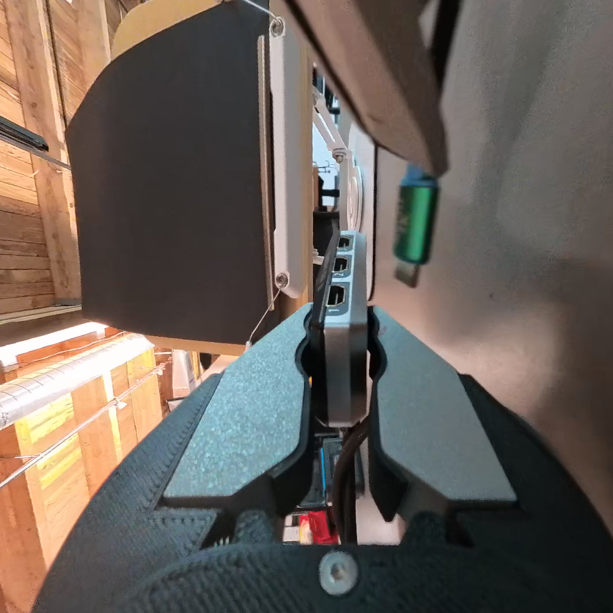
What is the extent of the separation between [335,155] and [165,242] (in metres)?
0.230

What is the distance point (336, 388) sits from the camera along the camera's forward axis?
0.101 metres

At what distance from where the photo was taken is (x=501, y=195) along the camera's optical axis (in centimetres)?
12.8

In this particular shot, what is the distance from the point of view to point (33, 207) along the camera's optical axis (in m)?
3.838

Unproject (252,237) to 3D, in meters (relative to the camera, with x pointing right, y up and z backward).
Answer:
(-0.046, 0.059, -0.316)

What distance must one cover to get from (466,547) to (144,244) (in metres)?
0.430

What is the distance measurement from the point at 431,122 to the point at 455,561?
3.90 inches

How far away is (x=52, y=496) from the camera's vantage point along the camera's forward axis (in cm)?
361.8

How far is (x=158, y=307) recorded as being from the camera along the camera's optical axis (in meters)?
0.395

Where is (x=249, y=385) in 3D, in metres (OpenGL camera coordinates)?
(-0.015, -0.022, -0.091)

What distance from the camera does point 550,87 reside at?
10.4 cm

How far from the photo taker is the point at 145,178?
39.7cm

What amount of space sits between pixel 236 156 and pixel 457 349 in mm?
256

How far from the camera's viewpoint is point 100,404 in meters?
4.076

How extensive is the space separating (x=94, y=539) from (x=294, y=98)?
308 mm

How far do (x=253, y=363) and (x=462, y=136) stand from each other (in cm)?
14.7

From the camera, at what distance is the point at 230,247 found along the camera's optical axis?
1.083 ft

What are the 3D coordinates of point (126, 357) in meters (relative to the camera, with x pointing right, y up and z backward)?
(-1.865, -0.564, -3.719)
